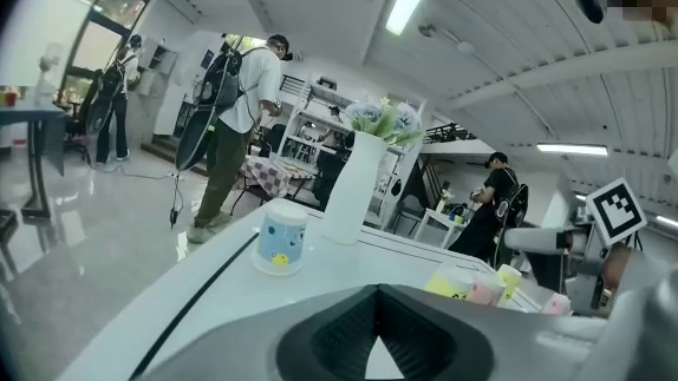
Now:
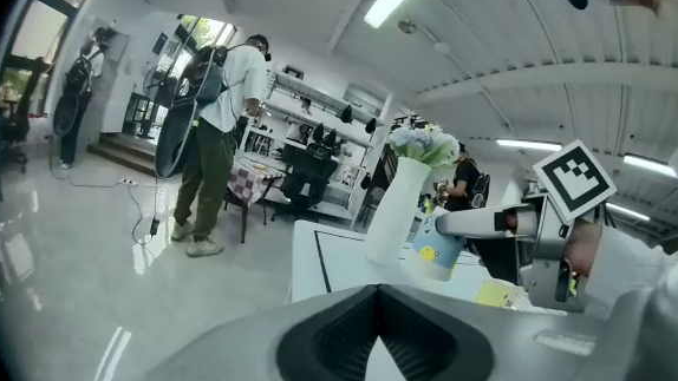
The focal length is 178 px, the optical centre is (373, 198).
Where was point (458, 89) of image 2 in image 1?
[491, 91]
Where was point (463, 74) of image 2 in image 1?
[494, 76]
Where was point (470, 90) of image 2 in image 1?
[503, 91]
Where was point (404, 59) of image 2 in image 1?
[433, 65]
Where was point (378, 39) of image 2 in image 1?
[403, 46]
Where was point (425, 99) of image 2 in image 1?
[459, 104]
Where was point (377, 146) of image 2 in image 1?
[409, 153]
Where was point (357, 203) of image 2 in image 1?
[387, 210]
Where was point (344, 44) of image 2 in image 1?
[374, 54]
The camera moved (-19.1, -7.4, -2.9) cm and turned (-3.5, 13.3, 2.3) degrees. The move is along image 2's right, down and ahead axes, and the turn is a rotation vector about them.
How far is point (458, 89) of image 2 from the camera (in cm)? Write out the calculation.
In image 1: (491, 91)
Lens distortion: too large to triangulate
Depth ≈ 247.7 cm
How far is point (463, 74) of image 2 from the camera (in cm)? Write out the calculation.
In image 1: (494, 76)
Lens distortion: too large to triangulate
Depth ≈ 225.3 cm
